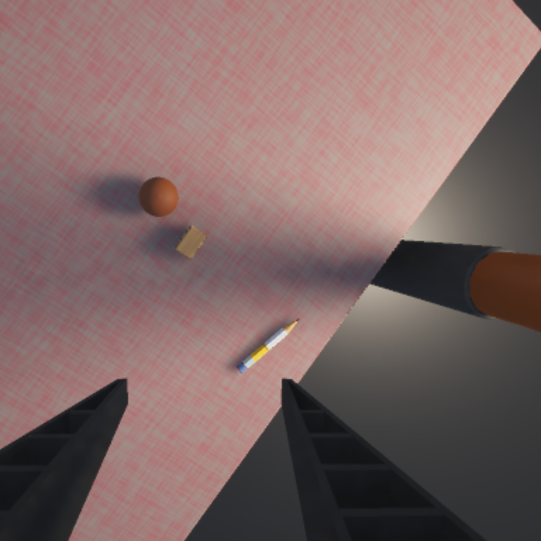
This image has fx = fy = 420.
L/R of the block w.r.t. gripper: left
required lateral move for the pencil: right
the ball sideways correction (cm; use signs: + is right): -6
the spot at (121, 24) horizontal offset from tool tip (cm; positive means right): -10
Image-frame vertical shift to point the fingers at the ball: up
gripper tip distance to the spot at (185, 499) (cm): 41
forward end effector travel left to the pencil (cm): 32
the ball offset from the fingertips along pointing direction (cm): 28
